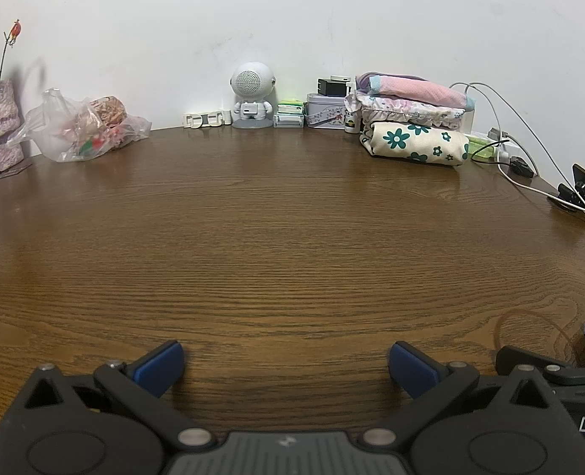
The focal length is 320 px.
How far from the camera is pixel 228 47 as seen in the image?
1.779ft

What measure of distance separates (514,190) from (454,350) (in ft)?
1.166

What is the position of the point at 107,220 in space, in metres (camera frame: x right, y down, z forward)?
(-0.180, -0.021, 0.271)

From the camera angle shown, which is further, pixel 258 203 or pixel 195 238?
pixel 258 203

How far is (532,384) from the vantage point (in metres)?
0.065

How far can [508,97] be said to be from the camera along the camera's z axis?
1.863 ft

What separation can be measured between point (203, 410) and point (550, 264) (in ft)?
1.023

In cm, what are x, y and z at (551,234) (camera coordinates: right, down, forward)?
(30.1, -1.4, 27.5)

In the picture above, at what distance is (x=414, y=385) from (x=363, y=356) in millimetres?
45

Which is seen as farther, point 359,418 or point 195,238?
point 195,238

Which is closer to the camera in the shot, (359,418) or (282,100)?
(359,418)

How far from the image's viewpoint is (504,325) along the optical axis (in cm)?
16.7

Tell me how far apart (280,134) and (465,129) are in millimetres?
359

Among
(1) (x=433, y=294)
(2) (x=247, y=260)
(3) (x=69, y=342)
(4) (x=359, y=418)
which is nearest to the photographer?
(4) (x=359, y=418)

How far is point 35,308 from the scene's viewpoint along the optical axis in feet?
0.553

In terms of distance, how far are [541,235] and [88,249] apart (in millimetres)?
454

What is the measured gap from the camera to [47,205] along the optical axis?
31.4cm

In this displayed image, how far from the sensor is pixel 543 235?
27.1 centimetres

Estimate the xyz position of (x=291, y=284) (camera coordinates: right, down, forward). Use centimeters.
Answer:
(-0.1, 3.0, 19.9)

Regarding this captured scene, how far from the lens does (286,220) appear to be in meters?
0.268

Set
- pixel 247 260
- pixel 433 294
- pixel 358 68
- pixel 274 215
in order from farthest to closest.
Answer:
pixel 358 68, pixel 274 215, pixel 247 260, pixel 433 294

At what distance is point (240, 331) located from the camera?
16.5 centimetres

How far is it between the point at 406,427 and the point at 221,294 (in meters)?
0.150
